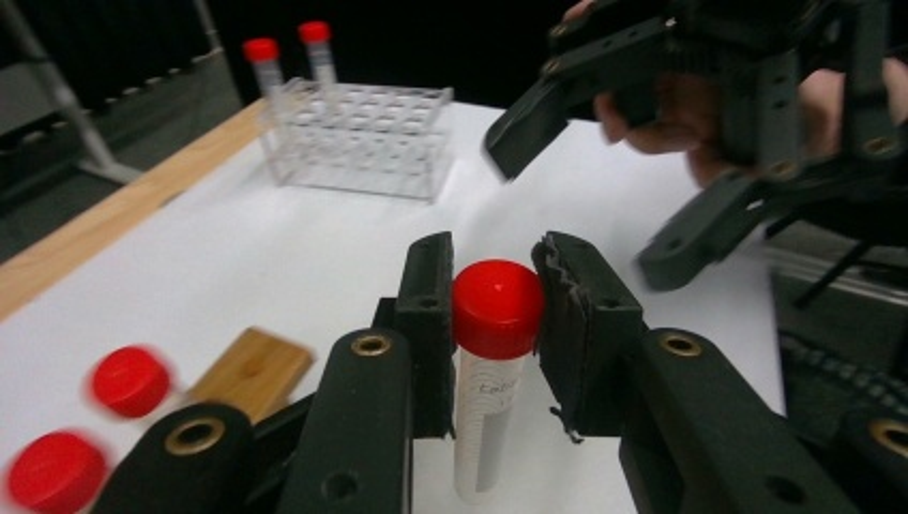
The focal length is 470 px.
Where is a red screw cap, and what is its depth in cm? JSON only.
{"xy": [495, 285], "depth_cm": 8.7}
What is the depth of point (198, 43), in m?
2.279
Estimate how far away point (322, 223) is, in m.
0.400
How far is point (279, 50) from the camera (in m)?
1.271
